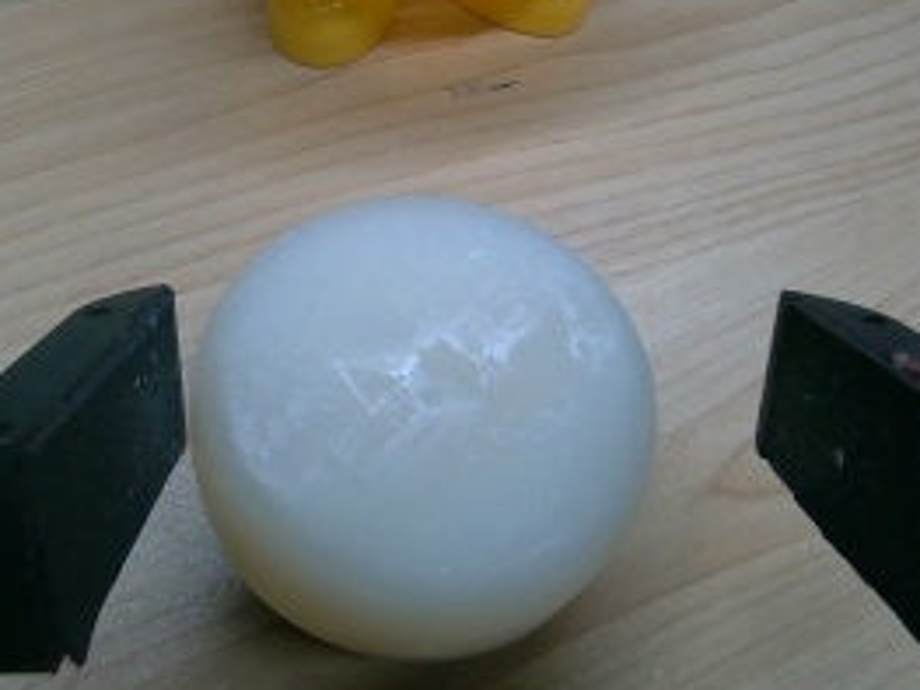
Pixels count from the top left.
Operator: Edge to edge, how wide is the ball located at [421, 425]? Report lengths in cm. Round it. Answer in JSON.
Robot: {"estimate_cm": 6}
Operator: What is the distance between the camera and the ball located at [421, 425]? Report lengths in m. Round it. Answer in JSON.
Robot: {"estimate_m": 0.10}
